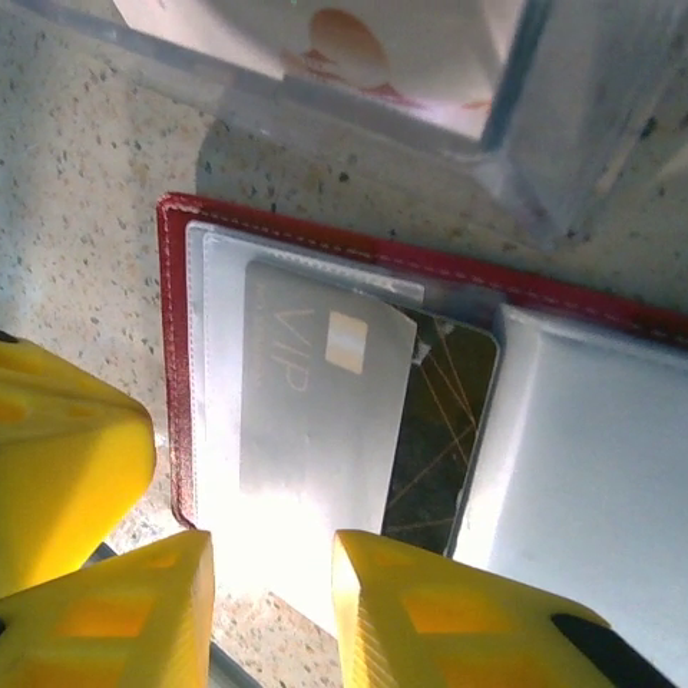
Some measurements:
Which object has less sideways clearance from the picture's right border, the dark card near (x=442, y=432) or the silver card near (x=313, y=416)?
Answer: The dark card
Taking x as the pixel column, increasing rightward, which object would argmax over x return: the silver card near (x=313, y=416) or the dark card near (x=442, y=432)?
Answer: The dark card
